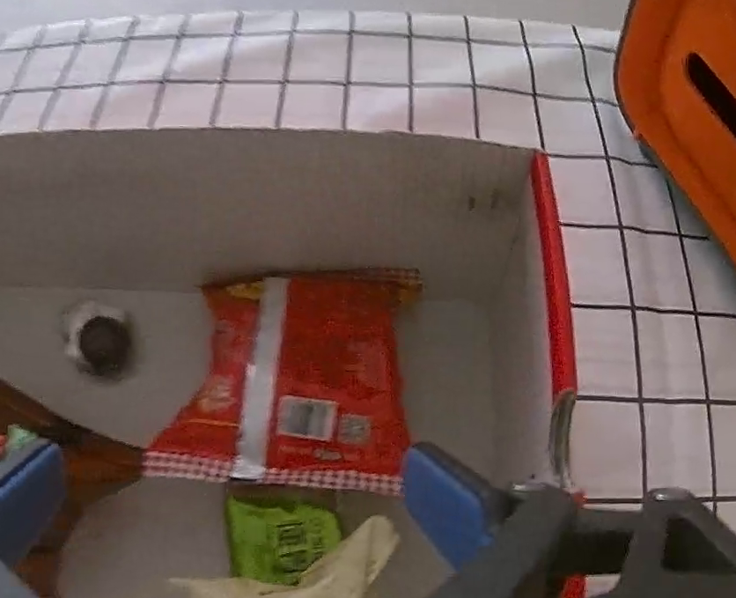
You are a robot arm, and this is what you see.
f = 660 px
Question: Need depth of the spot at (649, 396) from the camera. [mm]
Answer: 286 mm

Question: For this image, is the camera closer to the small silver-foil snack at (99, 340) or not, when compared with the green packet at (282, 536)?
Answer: No

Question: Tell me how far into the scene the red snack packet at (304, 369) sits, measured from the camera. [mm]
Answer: 246 mm

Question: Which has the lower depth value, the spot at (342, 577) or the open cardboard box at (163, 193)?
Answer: The spot at (342, 577)

